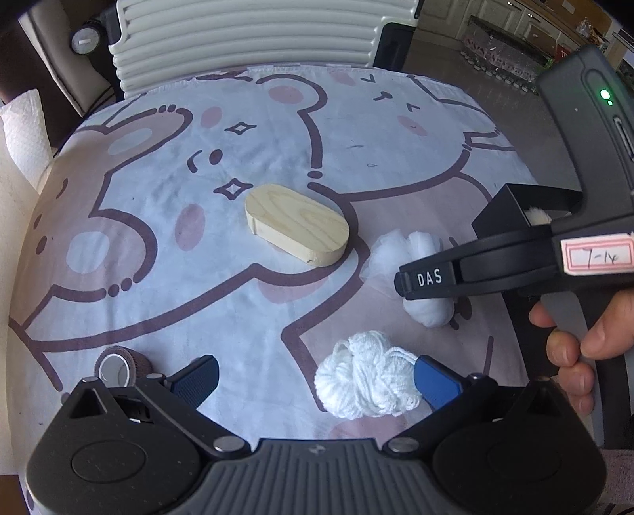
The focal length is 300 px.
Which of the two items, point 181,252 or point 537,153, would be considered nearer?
point 181,252

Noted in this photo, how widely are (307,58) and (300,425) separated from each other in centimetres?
47.0

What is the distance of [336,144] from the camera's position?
0.962 ft

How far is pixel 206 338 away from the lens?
8.02 inches

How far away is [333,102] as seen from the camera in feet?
1.065

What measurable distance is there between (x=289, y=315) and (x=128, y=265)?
0.488ft

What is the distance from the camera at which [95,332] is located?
19.3 centimetres

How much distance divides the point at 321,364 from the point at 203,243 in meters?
0.137

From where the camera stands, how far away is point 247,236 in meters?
0.238

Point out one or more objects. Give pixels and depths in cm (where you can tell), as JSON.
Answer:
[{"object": "ribbed cream suitcase", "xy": [256, 36]}, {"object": "oval wooden block", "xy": [297, 226], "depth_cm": 22.3}, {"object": "white yarn ball", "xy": [366, 376], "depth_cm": 17.1}, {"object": "small brown roll", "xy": [119, 367], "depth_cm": 16.8}]

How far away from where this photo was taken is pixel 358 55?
0.349 metres

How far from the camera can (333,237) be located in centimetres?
22.2

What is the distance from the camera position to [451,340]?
225 millimetres

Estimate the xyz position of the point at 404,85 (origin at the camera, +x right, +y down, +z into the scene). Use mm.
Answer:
(132, -323, 367)

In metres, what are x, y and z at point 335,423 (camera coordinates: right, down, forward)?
(0.011, 0.090, 0.192)

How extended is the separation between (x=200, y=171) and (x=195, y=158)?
2.3cm

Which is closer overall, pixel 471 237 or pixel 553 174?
pixel 471 237

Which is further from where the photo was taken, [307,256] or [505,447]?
[307,256]
